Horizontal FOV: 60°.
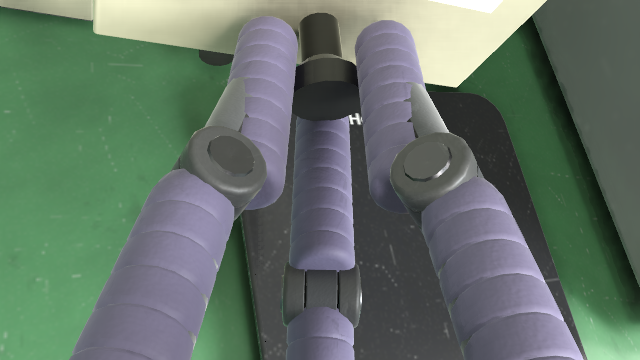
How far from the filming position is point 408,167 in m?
0.090

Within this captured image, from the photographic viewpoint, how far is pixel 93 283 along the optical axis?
0.232m

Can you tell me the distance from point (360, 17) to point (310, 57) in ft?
0.060

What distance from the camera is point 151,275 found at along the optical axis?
0.071 m

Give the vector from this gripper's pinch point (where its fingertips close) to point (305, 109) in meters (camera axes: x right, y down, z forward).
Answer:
(-0.005, 0.002, 0.003)

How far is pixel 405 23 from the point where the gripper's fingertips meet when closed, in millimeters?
31

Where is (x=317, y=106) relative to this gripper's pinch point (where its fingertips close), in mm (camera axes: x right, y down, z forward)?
(-2, 2, 2)

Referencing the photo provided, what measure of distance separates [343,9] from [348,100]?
2.3 centimetres

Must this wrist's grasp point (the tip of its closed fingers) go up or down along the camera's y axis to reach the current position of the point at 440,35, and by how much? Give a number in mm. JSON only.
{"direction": "up", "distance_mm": 19}

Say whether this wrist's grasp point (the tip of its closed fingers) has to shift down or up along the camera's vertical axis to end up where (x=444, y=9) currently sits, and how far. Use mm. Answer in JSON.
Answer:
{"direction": "up", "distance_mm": 23}

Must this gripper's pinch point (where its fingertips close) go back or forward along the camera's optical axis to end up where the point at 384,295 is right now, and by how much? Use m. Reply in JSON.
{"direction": "forward", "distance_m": 0.129}

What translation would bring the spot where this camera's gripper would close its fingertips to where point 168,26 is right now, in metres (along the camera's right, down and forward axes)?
(-0.038, -0.018, 0.005)

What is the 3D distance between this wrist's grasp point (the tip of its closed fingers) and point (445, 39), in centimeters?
4.2

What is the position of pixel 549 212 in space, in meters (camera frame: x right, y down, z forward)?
(0.141, 0.020, 0.341)

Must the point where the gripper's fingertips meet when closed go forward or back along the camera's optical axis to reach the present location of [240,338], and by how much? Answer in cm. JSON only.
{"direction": "forward", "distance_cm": 11.6}

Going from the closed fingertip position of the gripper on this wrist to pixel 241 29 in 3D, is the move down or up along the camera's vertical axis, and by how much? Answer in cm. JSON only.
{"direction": "up", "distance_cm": 1.8}

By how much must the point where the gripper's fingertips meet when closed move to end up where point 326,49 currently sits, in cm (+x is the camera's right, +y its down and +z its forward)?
(0.0, -1.2, 0.1)

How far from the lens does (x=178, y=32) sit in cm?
13.6

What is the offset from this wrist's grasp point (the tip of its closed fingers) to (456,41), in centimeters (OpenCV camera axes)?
(3.5, -1.8, 2.0)

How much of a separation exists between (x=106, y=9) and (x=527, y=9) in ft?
0.333
